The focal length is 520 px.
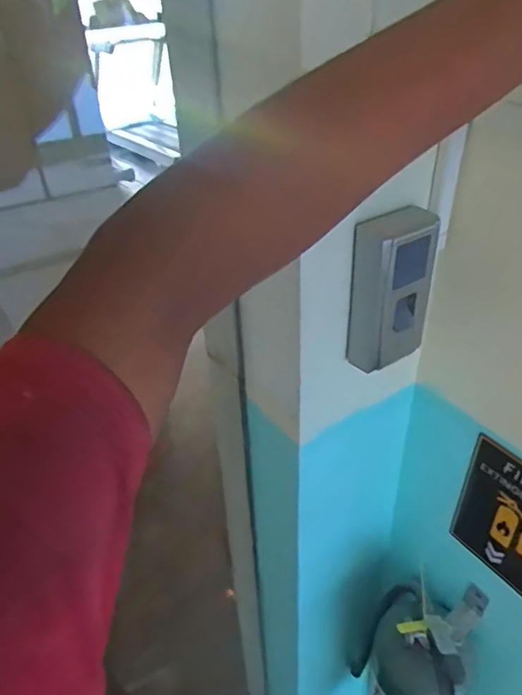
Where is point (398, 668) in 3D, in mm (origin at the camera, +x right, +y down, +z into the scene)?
(182, 426, 691)

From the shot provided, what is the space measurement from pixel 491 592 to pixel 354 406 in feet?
2.680

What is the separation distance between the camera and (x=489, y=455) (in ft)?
1.929

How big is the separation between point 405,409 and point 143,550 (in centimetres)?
146.3

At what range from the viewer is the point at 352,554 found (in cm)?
83.3

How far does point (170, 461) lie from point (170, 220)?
171.7 centimetres

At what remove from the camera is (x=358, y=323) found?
50.6 centimetres

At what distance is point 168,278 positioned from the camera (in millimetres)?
227

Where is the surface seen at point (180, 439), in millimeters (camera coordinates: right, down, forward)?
(-284, 326, 1848)

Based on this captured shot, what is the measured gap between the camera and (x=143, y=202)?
23.3 centimetres

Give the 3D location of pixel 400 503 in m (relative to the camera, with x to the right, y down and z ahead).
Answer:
(0.212, 0.237, 0.792)

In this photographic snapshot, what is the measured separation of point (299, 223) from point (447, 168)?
29.9cm

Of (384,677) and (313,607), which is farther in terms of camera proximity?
(313,607)

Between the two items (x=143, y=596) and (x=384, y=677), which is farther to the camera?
(x=143, y=596)

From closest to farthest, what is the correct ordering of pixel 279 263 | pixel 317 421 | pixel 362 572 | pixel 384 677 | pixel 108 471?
1. pixel 108 471
2. pixel 279 263
3. pixel 317 421
4. pixel 384 677
5. pixel 362 572

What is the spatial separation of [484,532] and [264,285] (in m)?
0.402

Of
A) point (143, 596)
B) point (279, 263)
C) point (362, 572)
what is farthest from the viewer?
point (143, 596)

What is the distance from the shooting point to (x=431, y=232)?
0.462m

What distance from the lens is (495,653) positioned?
3.689 feet

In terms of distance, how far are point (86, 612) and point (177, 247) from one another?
151mm

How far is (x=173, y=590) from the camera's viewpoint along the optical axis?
5.469ft

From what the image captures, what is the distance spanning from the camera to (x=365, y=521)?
79.4 centimetres

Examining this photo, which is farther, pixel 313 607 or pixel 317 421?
pixel 313 607
